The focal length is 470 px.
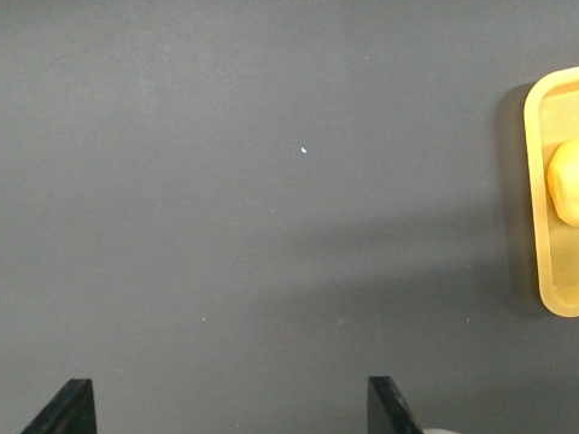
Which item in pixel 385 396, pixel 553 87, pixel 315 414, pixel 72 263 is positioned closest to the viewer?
pixel 385 396

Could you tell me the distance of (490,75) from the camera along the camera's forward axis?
0.51 metres

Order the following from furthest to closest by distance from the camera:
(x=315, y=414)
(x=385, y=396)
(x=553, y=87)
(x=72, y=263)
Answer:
(x=315, y=414), (x=72, y=263), (x=553, y=87), (x=385, y=396)

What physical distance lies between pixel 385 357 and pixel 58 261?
399mm

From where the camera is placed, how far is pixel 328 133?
20.04 inches

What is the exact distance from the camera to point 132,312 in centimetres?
53.6

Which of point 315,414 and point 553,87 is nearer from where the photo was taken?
point 553,87

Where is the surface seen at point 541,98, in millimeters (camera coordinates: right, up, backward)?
(254, 120, -490)

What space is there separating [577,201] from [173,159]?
419 millimetres

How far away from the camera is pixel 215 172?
512 mm

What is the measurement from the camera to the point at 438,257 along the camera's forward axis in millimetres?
538

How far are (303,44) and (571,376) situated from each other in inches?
19.62

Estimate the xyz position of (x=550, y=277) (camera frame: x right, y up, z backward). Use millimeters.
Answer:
(286, -67, -525)

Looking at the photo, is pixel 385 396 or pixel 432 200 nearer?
pixel 385 396

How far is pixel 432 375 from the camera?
1.851 ft

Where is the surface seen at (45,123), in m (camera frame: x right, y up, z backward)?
(-0.266, 0.102, -0.495)

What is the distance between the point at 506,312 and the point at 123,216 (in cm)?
45.4

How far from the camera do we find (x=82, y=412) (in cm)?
13.6

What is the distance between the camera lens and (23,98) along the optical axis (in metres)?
0.49

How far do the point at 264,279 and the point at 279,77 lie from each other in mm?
222

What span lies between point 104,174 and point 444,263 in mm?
395

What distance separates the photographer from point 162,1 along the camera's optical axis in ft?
1.57

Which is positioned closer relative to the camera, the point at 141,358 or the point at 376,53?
the point at 376,53
